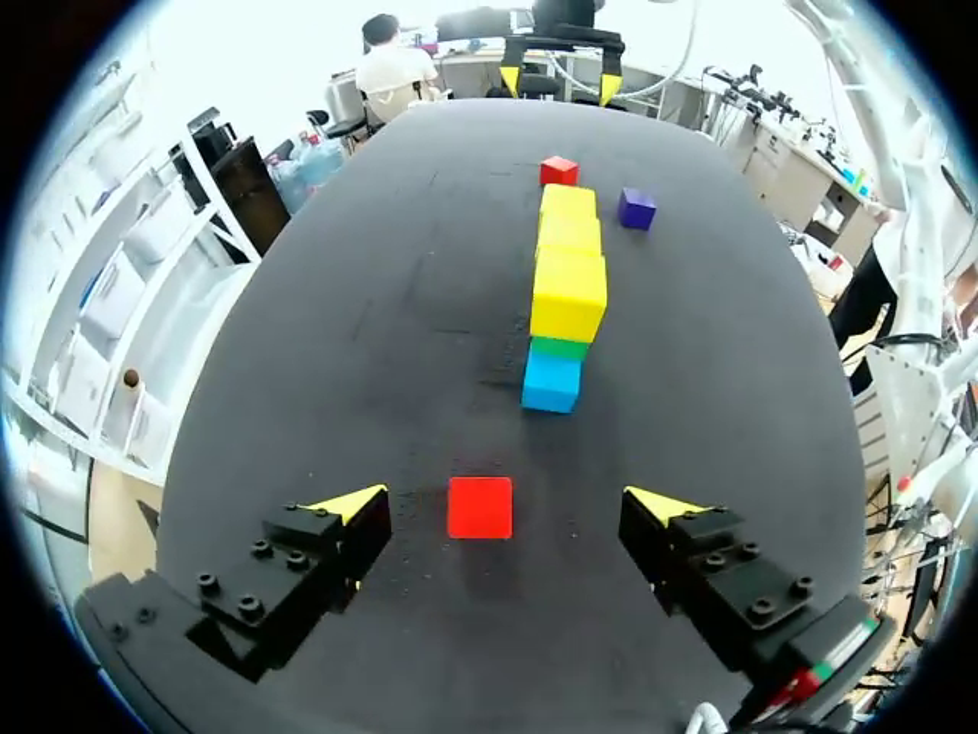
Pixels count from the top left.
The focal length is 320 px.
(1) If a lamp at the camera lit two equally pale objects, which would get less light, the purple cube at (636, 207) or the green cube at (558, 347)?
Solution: The purple cube
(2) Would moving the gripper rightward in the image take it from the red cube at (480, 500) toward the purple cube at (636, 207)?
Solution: Yes
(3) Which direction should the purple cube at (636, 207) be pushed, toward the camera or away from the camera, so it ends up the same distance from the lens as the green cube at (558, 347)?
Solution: Toward the camera
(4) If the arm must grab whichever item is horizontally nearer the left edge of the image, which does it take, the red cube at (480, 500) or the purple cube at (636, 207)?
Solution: The red cube
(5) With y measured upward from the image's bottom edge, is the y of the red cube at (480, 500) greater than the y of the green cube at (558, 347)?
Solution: No
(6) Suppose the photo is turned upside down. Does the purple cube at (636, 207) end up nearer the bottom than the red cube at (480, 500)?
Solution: Yes
